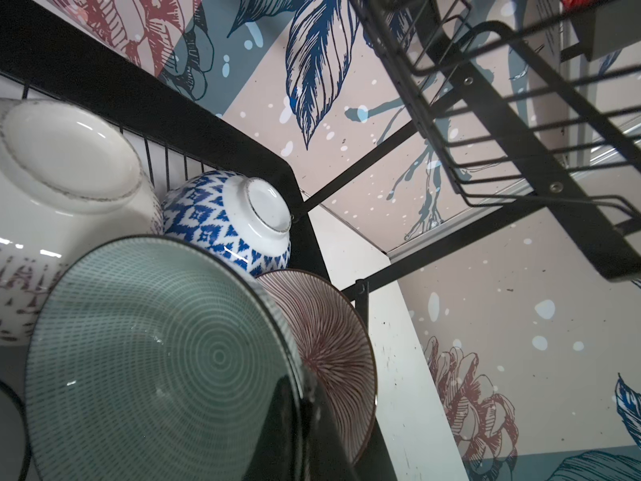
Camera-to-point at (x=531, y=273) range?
approximately 590 millimeters

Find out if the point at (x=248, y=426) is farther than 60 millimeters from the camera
yes

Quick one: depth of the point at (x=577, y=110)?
approximately 178 millimeters

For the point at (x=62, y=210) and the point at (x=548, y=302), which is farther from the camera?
the point at (x=548, y=302)

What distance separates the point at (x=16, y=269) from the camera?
approximately 92 millimeters

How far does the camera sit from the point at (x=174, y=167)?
approximately 226 millimeters

